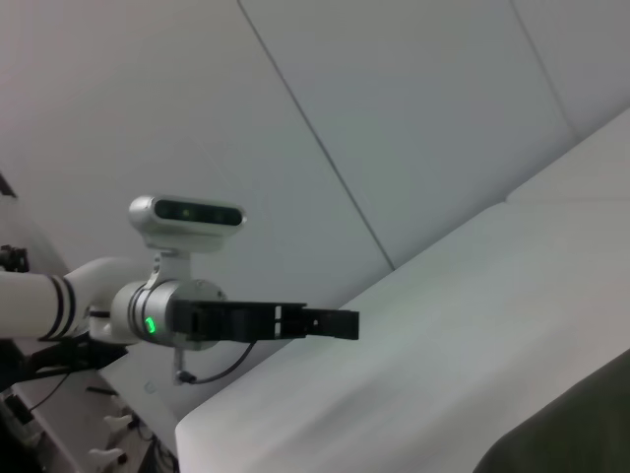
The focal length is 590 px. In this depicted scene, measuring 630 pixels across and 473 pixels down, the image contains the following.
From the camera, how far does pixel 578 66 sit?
1014 mm

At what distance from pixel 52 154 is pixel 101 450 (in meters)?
2.536

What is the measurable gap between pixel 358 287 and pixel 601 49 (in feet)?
1.909

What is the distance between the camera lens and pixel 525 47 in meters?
0.988

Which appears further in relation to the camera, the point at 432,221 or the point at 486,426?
the point at 432,221

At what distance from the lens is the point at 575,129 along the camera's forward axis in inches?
40.26

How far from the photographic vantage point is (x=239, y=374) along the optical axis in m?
0.885

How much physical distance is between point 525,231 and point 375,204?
9.57 inches

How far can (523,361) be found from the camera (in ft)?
1.691

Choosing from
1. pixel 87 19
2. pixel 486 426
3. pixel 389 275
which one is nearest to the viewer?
pixel 486 426

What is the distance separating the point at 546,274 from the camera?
637 mm

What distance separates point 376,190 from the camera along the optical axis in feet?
3.077

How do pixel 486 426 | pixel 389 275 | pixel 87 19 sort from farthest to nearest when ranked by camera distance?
pixel 389 275 → pixel 87 19 → pixel 486 426

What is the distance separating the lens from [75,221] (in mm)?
829

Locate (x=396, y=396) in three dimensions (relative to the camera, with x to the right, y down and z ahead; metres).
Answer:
(0.073, 0.152, 0.581)

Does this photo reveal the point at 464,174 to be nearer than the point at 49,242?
No

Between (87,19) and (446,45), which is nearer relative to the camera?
(87,19)

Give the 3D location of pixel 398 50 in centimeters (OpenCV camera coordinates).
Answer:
(12.0, -29.3, 93.2)

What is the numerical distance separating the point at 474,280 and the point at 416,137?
310 millimetres

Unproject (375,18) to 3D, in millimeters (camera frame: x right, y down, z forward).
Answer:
(84, -338, 918)

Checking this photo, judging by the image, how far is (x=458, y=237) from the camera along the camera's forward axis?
2.961 feet

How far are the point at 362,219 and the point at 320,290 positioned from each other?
5.09 inches

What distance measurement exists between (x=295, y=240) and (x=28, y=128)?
39.7 centimetres
